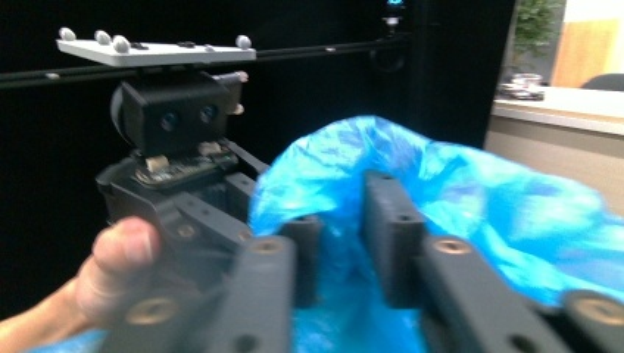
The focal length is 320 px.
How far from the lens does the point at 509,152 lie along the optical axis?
1670mm

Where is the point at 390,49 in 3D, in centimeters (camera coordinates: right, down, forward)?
(39.9, -63.9, 160.6)

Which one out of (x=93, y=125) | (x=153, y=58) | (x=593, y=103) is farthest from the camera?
(x=593, y=103)

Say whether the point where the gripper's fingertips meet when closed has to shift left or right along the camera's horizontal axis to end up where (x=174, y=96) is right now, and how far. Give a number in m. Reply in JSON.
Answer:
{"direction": "left", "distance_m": 0.074}

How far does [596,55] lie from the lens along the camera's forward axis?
3.375m

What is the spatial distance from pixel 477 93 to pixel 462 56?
172 mm

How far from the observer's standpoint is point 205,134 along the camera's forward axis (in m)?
0.172

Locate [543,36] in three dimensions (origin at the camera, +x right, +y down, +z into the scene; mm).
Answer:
(2759, -1665, 3768)

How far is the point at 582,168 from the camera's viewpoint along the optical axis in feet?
4.598

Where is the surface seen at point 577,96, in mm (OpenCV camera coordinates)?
(1401, -420, 1671)

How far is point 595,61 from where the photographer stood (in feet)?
11.136

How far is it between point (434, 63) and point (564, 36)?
329.1cm

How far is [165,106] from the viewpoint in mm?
150

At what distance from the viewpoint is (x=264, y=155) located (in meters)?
1.503

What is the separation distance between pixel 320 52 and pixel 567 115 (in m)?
1.123

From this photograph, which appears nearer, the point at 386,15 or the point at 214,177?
the point at 214,177

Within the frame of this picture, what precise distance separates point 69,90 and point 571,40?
4.620 metres

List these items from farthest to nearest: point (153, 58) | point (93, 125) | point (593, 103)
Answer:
point (593, 103) → point (93, 125) → point (153, 58)

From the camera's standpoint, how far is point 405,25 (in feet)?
5.065

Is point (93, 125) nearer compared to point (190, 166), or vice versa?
point (190, 166)

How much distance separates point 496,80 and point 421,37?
386 millimetres

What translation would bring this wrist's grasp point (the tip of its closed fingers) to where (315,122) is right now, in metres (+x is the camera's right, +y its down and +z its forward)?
(0.012, -0.270, 1.474)

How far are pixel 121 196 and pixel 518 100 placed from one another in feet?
6.346

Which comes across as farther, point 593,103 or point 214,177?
point 593,103

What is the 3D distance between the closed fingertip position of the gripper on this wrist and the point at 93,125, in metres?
1.209

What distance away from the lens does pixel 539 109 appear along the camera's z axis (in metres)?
1.492
